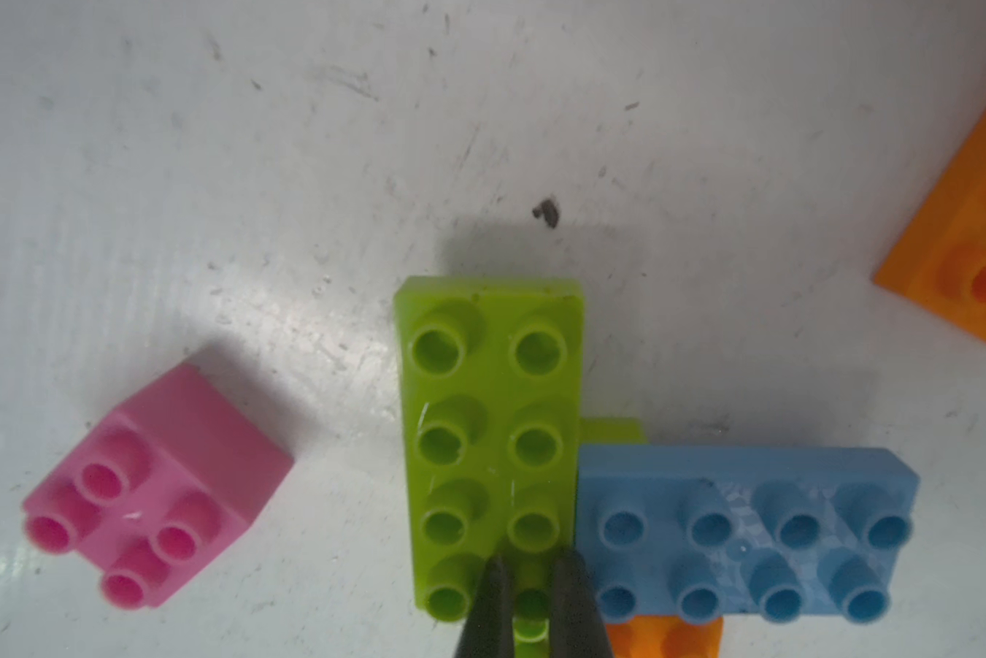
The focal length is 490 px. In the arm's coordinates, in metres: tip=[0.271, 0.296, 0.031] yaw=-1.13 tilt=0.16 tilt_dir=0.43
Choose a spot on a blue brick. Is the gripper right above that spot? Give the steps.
Blue brick: at (745, 531)
Going straight down, the gripper lands at: (505, 572)
Offset right in the picture: about 0.044 m
Offset up in the picture: about 0.010 m
Picture right, in the arm's axes = (cos(yaw), sin(yaw)) = (cos(-1.13), sin(-1.13)) = (0.427, -0.904)
Picture up, in the arm's axes = (-sin(yaw), cos(yaw)) = (0.904, 0.427)
Move = offset right * picture right + offset up * picture up = 0.044 * (0.427, -0.904) + 0.010 * (0.904, 0.427) = (0.028, -0.036) m
New position = tip + move = (0.271, 0.296) + (0.028, -0.036) = (0.299, 0.260) m
Distance to move = sqrt(0.028^2 + (-0.036)^2) = 0.046 m
Lined up (within 0.02 m)? 0.046 >= 0.02, so no
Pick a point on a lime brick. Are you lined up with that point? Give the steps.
Lime brick: at (489, 439)
Going straight down, the gripper lands at: (505, 572)
Offset right in the picture: about -0.003 m
Offset up in the picture: about 0.029 m
Picture right, in the arm's axes = (cos(yaw), sin(yaw)) = (cos(-1.13), sin(-1.13)) = (0.427, -0.904)
Picture up, in the arm's axes = (-sin(yaw), cos(yaw)) = (0.904, 0.427)
Move = offset right * picture right + offset up * picture up = -0.003 * (0.427, -0.904) + 0.029 * (0.904, 0.427) = (0.025, 0.015) m
New position = tip + move = (0.271, 0.296) + (0.025, 0.015) = (0.296, 0.311) m
Distance to move = sqrt(0.025^2 + 0.015^2) = 0.029 m
Lined up (within 0.02 m)? 0.029 >= 0.02, so no
